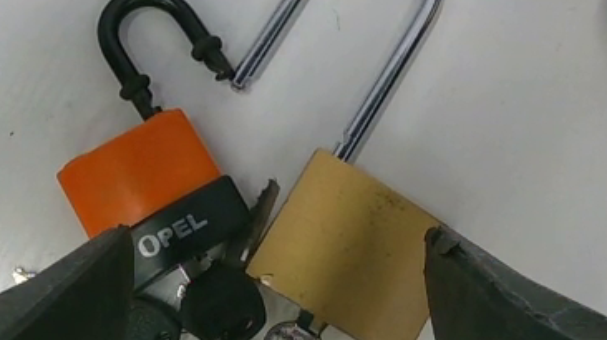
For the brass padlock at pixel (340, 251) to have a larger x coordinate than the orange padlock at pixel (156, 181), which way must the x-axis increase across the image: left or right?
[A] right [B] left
[A]
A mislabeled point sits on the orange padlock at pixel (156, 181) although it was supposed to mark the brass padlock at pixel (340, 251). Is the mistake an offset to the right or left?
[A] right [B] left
[B]
